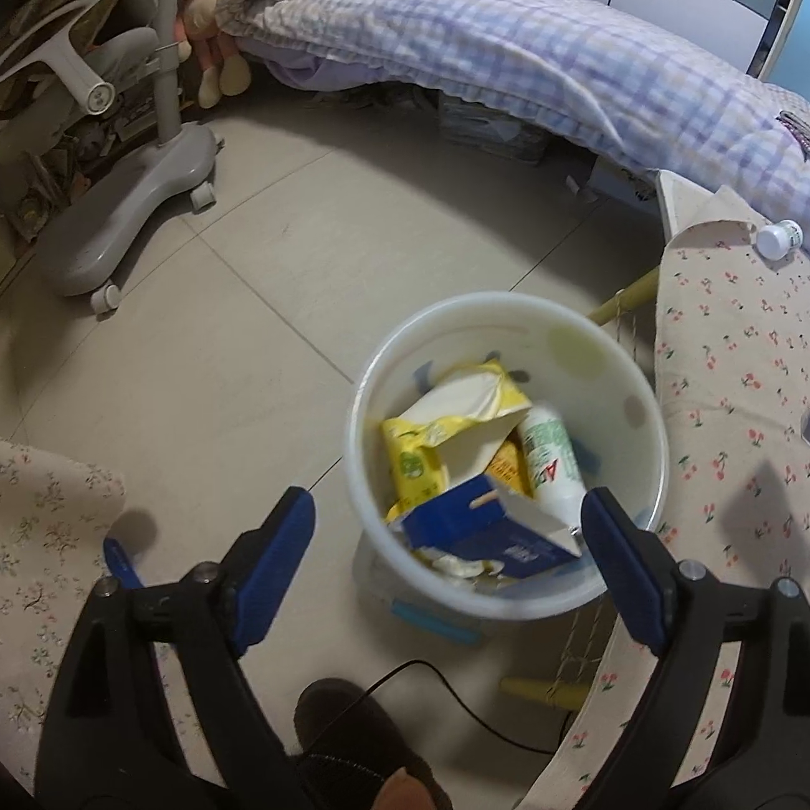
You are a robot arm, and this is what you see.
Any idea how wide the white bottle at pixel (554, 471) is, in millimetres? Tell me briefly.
34 mm, roughly.
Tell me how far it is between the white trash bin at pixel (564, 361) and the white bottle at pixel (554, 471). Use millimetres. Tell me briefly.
Approximately 76 mm.
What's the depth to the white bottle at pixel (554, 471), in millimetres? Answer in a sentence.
It's about 249 mm away.
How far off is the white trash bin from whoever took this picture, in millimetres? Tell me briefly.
Around 258 mm.
